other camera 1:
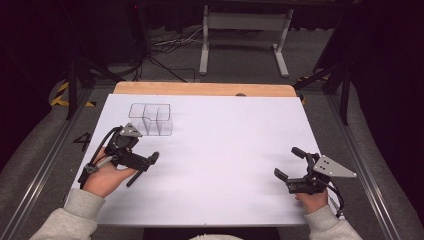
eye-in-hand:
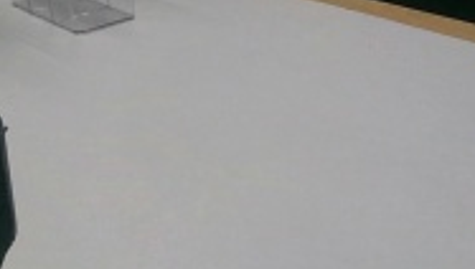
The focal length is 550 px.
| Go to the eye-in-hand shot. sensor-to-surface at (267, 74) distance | 37.6 centimetres. |
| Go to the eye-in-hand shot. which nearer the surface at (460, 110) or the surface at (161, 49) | The surface at (460, 110). |
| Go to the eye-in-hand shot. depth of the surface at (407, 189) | 26.5 centimetres. |
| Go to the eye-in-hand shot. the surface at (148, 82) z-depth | 36.7 centimetres. |
